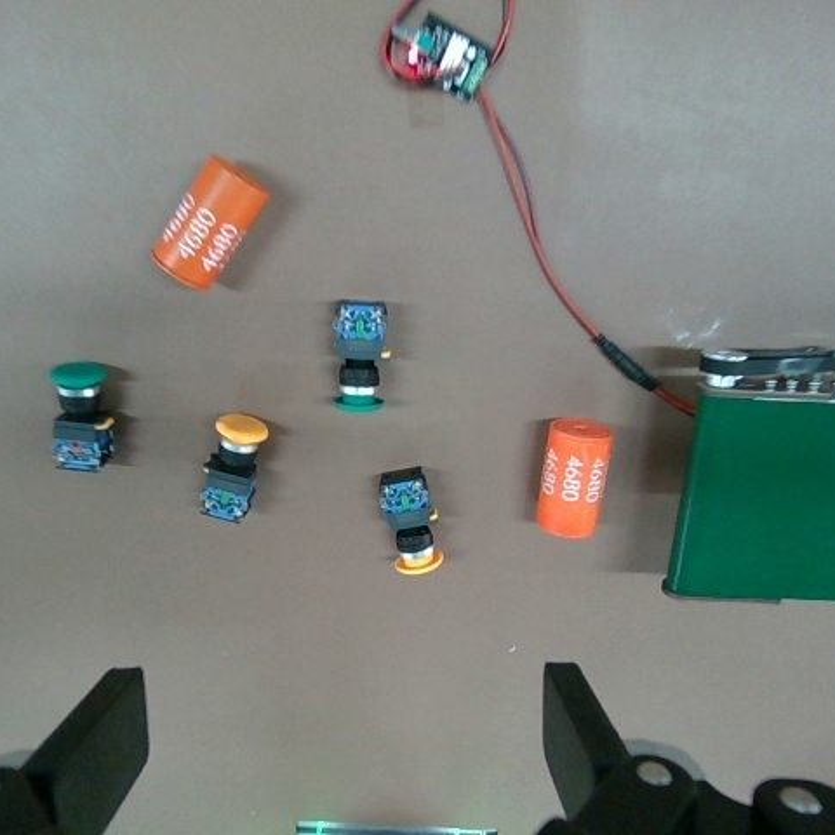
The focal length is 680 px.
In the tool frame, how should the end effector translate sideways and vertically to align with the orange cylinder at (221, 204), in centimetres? left 10.0 cm; up 18.0 cm
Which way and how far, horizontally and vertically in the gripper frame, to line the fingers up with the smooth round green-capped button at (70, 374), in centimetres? left 22.4 cm; up 7.0 cm
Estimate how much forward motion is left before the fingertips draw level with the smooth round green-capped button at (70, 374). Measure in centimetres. around 33.2 cm
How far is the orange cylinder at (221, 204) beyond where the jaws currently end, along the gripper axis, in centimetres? around 28.6 cm
